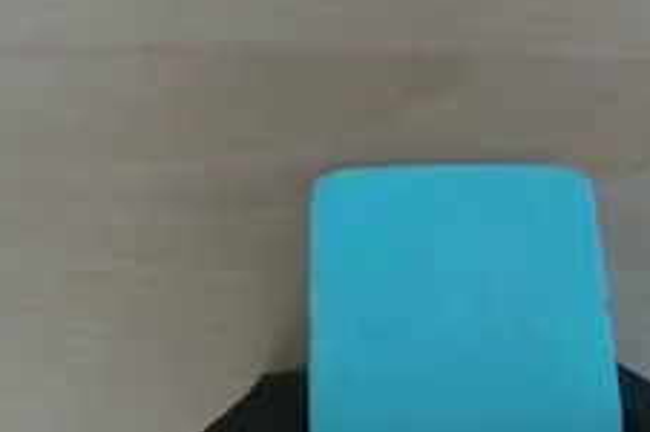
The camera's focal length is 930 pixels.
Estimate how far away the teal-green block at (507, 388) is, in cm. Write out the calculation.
Real span ~ 3.1 cm
Edges: (310, 394), (617, 385)
Apparent span = sqrt((617 - 310)**2 + (394 - 385)**2) = 307 px
Distance from the camera = focal length * real span / apparent span = 930 * 3.1 / 307 = 9.4 cm
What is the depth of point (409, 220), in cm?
9.9
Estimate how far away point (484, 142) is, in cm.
10.3
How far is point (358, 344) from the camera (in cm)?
9.4
